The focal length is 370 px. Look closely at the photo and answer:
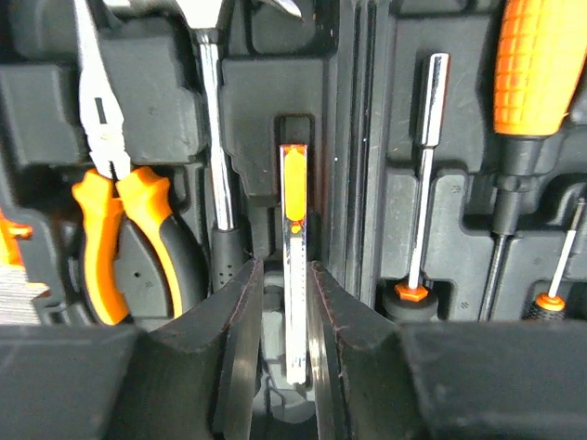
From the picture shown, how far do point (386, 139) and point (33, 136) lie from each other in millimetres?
145

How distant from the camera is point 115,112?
147mm

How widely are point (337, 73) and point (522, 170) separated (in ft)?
0.265

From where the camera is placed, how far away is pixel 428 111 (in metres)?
0.142

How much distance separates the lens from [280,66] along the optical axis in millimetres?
133

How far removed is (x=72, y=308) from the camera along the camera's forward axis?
6.94 inches

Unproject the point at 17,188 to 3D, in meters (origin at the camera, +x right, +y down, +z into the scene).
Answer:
(-0.118, -0.013, 0.153)

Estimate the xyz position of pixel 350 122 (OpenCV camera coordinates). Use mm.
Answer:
(22, -38, 140)

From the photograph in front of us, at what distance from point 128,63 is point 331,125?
3.14 inches

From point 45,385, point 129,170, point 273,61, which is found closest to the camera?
point 45,385

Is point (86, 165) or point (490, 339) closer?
point (490, 339)

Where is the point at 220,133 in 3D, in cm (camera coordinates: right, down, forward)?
(-2.9, -3.5, 14.6)

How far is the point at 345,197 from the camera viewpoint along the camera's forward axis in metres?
0.152

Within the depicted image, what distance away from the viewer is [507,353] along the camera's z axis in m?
0.033

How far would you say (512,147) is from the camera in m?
0.141

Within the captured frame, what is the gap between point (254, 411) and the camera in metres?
0.223

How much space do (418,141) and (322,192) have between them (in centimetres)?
4.4

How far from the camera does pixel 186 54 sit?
14.1 centimetres

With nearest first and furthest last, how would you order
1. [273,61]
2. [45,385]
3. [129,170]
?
[45,385] → [273,61] → [129,170]

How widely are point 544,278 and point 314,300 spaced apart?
120 millimetres

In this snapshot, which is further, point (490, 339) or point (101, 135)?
point (101, 135)

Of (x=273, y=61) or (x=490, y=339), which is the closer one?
(x=490, y=339)

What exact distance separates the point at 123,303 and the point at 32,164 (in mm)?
78
